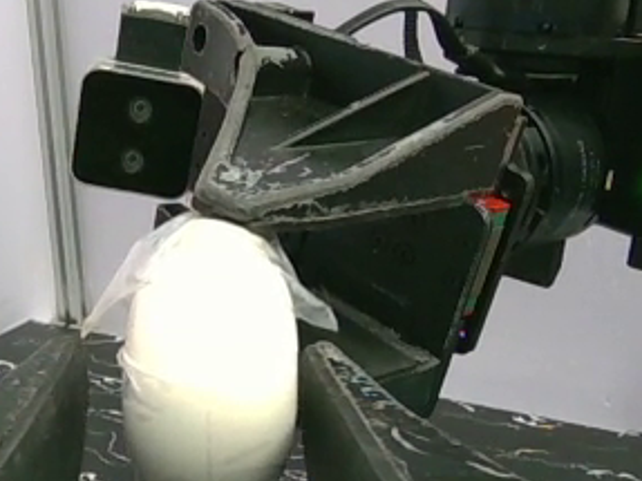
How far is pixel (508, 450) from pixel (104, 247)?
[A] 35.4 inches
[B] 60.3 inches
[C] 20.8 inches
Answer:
C
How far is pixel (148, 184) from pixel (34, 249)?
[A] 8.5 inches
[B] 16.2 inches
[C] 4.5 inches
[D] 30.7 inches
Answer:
D
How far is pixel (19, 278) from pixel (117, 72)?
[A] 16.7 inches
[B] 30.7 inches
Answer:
B
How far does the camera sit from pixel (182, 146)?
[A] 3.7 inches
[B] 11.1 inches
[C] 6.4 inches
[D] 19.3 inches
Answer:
B
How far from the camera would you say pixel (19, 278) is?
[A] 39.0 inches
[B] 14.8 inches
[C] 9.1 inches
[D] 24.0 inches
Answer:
A
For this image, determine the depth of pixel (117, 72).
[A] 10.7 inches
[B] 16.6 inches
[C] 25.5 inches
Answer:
A
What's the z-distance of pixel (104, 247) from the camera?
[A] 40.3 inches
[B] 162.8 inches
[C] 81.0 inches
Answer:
A
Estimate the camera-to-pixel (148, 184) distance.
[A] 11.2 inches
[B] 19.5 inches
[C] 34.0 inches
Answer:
A
